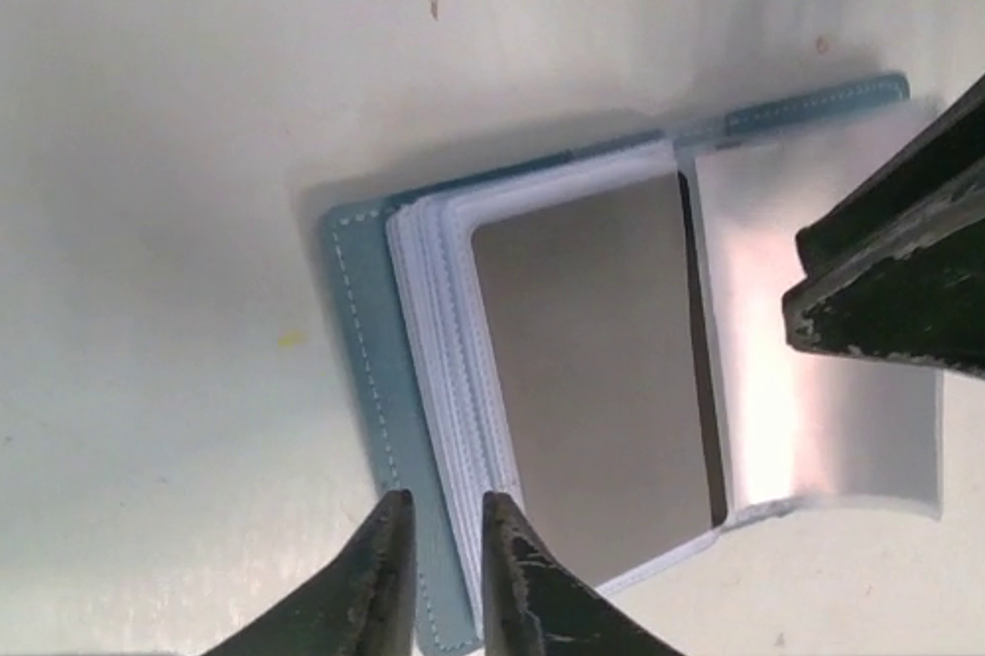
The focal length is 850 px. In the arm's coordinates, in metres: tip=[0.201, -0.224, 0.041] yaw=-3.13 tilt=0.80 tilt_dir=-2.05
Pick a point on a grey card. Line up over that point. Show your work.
Grey card: pixel (588, 270)
Going straight down, the gripper lands at: (380, 468)
Gap right in the image ≈ 0.043 m
Gap up in the image ≈ 0.040 m
Image right, in the arm's axes = (cos(yaw), sin(yaw)) = (cos(-3.13), sin(-3.13)) = (-1.000, -0.012)
Image up, in the arm's axes = (-sin(yaw), cos(yaw)) = (0.012, -1.000)
Move = gap right × image right + gap up × image up = 0.043 × (-1.000, -0.012) + 0.040 × (0.012, -1.000) = (-0.043, -0.041) m
Target = tip + move = (0.201, -0.224) + (-0.043, -0.041) = (0.158, -0.265) m
Length of the move = √((-0.043)² + (-0.041)²) = 0.059 m
Lined up to begin with (within 0.02 m)? 0.059 ≥ 0.02, so no
